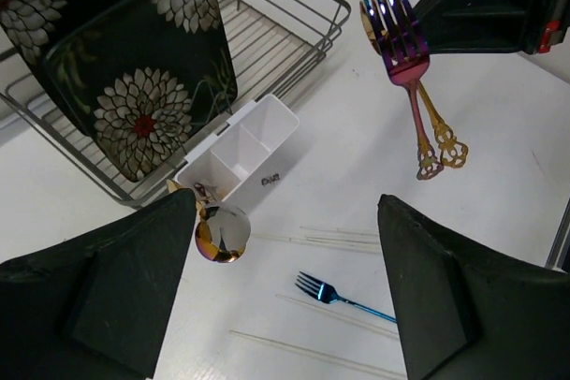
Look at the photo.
Moving straight along its axis, the tool tip reaches the level of the blue fork at pixel [319, 290] after eighty-three millimetres.
The off-center distance of the blue fork at pixel [319, 290] from the gripper centerline is thirty-one millimetres right.
